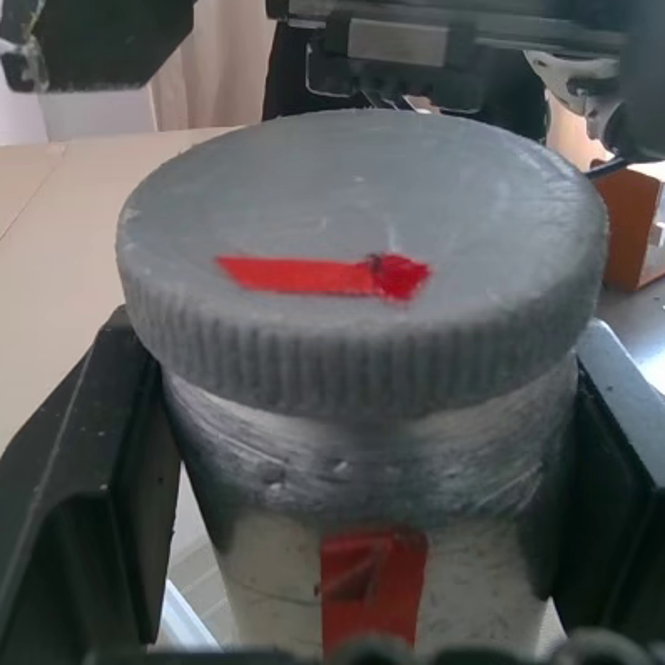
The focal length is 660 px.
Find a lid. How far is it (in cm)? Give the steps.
Location: (361, 274)
Edges: (119, 264), (602, 264)
Span in the image = 602 - 119 = 483 px
Real span ≈ 4.4 cm
Distance from the camera = focal length * real span / span in the image = 660 * 4.4 / 483 = 6.0 cm
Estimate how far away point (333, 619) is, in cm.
6.9
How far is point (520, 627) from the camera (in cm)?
7.4
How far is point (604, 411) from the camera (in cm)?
6.6
